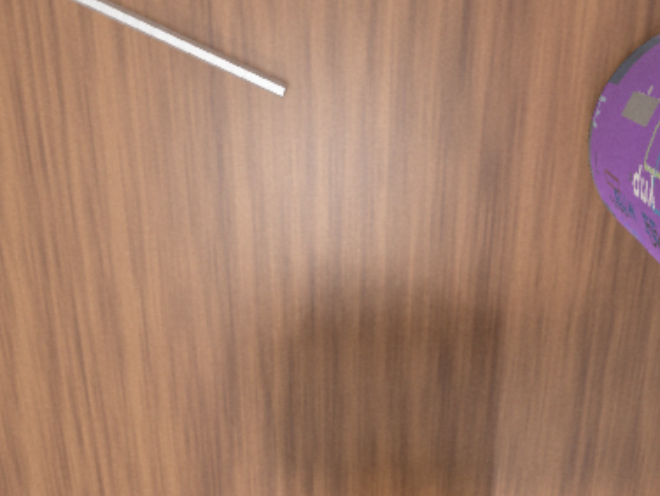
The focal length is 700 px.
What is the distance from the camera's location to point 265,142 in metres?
0.176

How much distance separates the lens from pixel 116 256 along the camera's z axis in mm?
191

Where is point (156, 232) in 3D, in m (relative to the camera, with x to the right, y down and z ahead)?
(-0.044, -0.004, 0.187)

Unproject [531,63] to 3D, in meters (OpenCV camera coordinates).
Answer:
(0.047, -0.043, 0.163)

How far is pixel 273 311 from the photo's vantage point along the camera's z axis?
0.190m

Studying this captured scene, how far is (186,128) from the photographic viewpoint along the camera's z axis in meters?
0.178

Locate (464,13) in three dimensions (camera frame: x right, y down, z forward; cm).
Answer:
(3.1, -5.4, 16.1)

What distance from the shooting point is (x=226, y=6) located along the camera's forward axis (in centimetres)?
16.8

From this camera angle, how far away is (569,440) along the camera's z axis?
0.192m

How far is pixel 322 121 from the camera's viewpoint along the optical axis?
0.173m

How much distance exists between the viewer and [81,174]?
0.185 metres

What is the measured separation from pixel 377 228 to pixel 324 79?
39mm

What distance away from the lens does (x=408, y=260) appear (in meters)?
0.181
